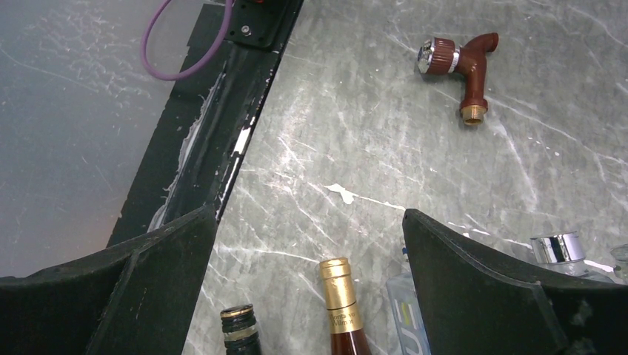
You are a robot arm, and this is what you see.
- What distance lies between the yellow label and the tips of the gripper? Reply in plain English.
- Something like 17 centimetres.
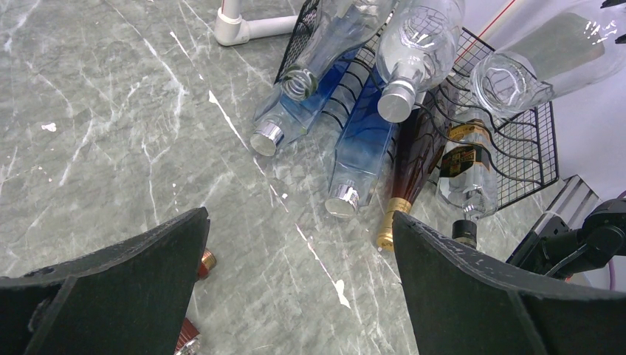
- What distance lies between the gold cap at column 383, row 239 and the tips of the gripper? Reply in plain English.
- Something like 26 centimetres.
